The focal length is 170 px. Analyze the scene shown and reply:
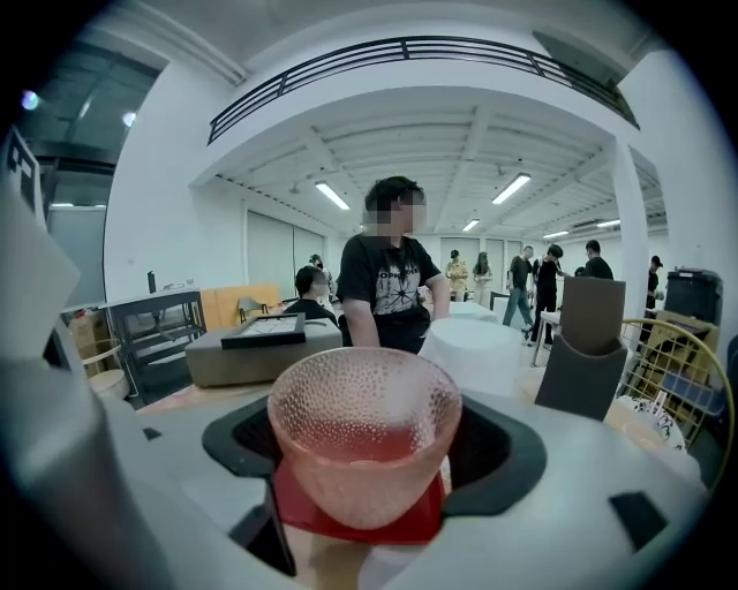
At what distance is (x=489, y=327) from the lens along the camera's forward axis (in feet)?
0.530

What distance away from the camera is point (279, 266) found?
3977 mm

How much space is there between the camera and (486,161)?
6.127ft

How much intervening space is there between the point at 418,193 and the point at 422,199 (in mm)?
42

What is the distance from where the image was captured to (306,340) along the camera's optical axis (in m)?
0.214

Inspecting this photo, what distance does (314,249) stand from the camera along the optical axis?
513.0cm

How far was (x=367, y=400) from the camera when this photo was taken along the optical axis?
0.107 metres

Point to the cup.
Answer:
(366, 432)

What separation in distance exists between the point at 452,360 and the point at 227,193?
376.2cm

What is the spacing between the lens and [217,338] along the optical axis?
0.217m

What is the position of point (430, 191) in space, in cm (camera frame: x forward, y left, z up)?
(302.6, -120.1, 213.7)

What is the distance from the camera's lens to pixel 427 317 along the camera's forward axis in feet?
2.456

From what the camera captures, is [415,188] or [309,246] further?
[309,246]

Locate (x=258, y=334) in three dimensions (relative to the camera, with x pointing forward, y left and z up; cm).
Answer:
(20.1, 14.4, -4.6)

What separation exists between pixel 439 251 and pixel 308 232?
3.941 metres

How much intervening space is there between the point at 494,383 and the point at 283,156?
3.024m

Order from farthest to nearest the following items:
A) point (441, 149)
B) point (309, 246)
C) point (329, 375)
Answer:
point (309, 246) → point (441, 149) → point (329, 375)

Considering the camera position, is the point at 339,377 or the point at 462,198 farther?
the point at 462,198
